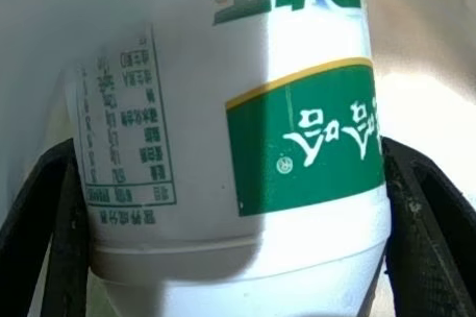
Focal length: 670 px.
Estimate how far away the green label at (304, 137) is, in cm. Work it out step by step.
Actual size ≈ 1.9 cm
Opposite edges: (295, 74), (315, 202)
Size in pixels = √((315 − 295)² + (202 − 74)²) = 130 px
Distance = focal length × actual size / size in pixels = 670 × 1.9 / 130 = 9.8 cm
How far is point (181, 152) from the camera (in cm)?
10.1
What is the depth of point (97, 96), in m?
0.107
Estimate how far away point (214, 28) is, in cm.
9.7
